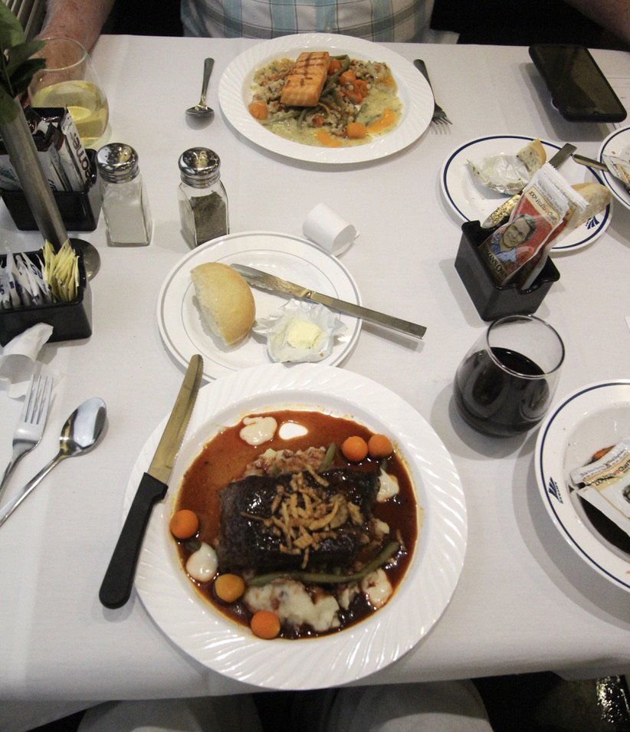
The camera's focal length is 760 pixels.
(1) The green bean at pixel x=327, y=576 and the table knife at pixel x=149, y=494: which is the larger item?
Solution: the table knife
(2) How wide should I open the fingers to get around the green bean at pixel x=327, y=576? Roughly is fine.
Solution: 8 millimetres
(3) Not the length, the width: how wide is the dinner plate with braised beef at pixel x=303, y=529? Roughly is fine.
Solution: 262 millimetres
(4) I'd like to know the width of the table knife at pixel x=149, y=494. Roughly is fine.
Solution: 19 millimetres
